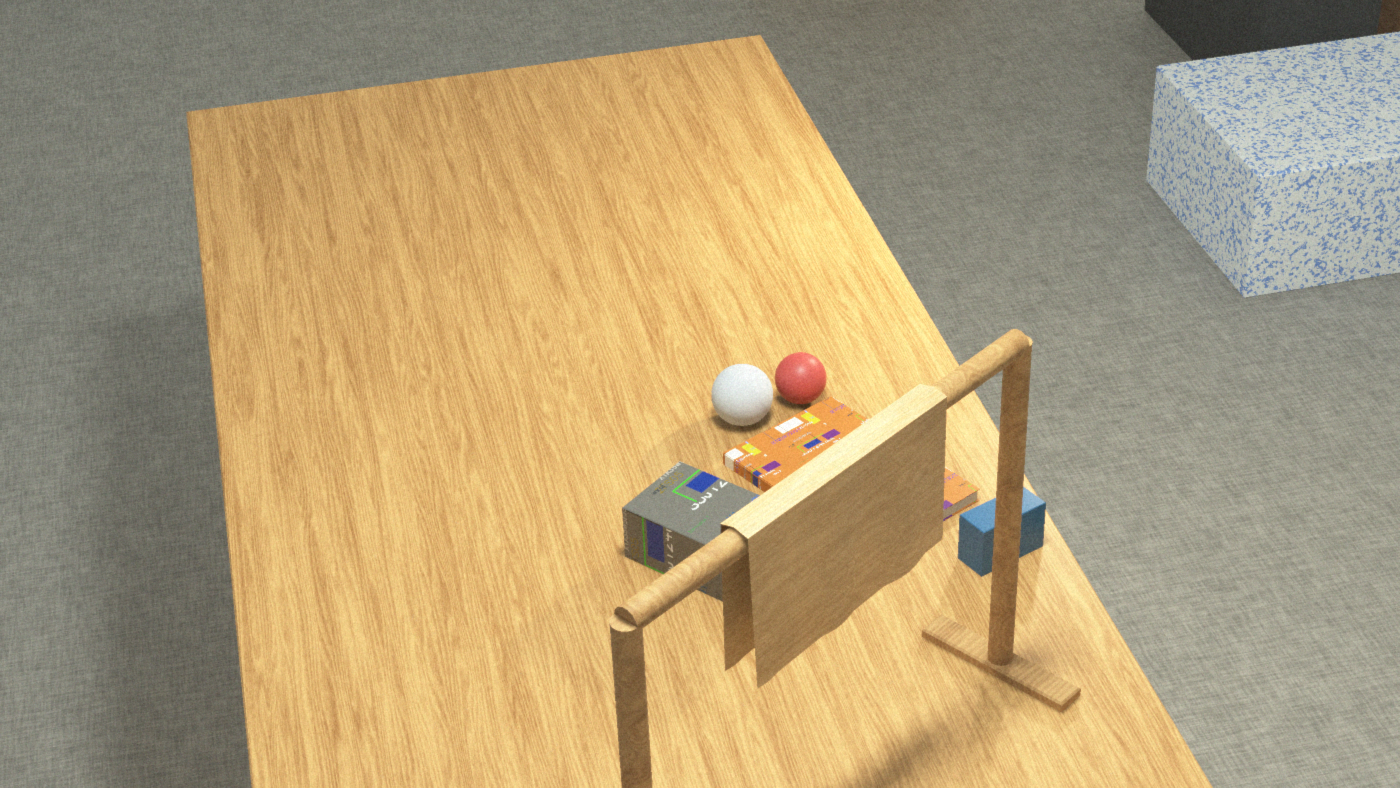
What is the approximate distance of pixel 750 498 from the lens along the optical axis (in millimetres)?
2190

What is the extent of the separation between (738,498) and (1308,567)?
142.2 centimetres

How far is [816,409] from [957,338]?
58.66 inches

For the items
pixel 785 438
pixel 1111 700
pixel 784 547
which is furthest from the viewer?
pixel 785 438

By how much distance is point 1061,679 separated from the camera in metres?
2.04

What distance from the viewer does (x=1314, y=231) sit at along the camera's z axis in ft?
12.70

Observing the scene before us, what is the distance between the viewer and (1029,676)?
2.04 meters

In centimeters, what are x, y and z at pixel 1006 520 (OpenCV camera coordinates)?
(27.0, 11.1, 195.7)

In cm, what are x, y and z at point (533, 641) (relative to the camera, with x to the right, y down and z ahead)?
(-15.9, 23.6, 212.2)

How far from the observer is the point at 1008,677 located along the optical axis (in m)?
2.04

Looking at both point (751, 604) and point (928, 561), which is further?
point (928, 561)

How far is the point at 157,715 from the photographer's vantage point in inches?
123.02

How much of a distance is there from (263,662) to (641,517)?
1.269ft

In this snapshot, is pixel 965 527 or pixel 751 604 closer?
pixel 751 604

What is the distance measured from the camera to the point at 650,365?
2503 mm

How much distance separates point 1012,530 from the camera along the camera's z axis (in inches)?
77.30

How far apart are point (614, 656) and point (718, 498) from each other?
23.95 inches

